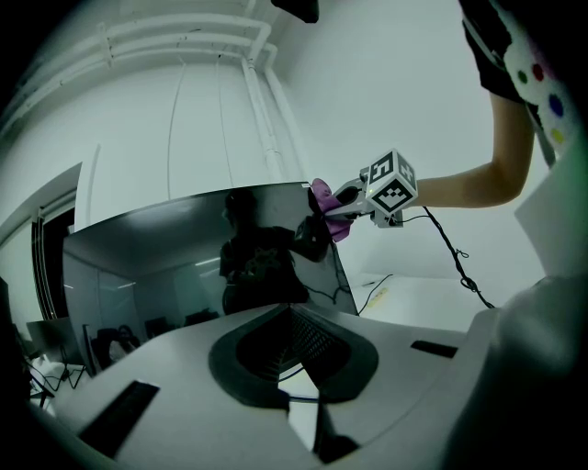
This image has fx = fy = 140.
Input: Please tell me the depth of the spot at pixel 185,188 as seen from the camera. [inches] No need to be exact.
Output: 21 in
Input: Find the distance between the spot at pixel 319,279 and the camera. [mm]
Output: 280 mm
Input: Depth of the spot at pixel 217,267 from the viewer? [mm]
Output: 216 mm
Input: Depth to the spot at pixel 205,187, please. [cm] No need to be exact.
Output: 58 cm
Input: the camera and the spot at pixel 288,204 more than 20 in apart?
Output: no
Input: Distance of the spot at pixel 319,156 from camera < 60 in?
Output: yes
